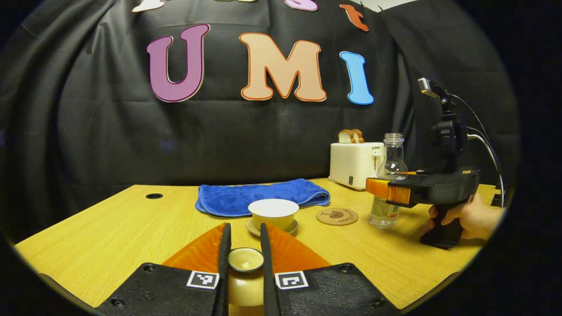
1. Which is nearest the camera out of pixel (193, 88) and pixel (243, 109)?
pixel (193, 88)
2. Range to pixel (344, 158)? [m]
0.592
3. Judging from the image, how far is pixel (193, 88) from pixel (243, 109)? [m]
0.186
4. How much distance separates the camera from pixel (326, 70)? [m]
0.674
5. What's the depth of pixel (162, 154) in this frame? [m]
0.534
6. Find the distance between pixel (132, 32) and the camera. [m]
0.389
